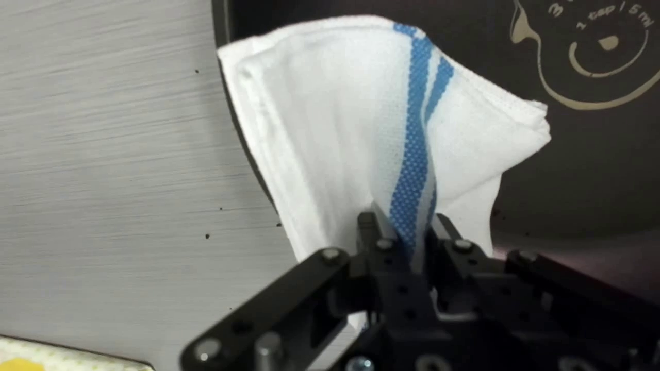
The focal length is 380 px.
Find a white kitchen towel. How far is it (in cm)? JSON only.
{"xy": [377, 125], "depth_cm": 15.3}
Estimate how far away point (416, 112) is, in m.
0.15
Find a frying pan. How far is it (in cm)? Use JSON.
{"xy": [567, 52], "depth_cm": 17.2}
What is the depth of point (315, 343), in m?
0.11
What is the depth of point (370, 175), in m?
0.16
